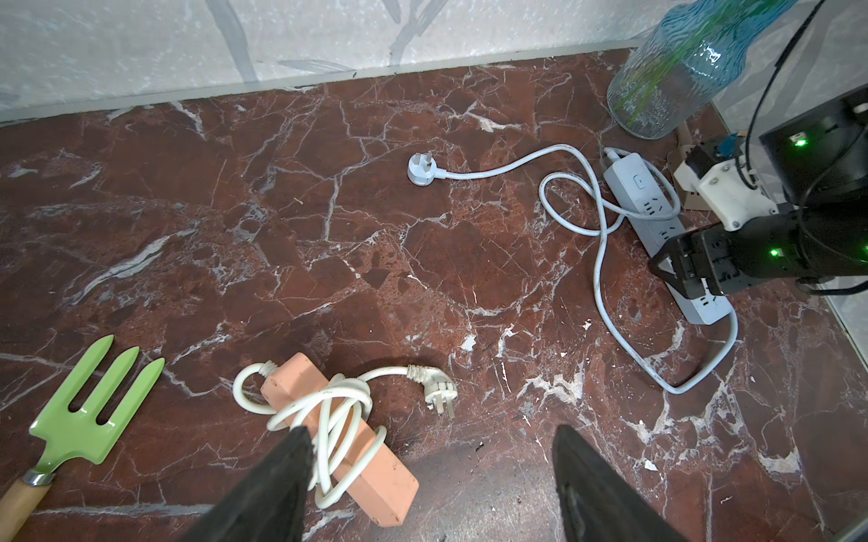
How far are you from the plug at 418,169? Measure from the fingertips. Measure in cm.
Approximately 33.6 cm.

How far are you from the green hand fork at 98,399? Measure from the fingertips. Measure in cm.
Approximately 36.2 cm.

How far are you from the orange power strip at 376,464? Measure from the fingertips. Measure in cm.
Approximately 19.8 cm.

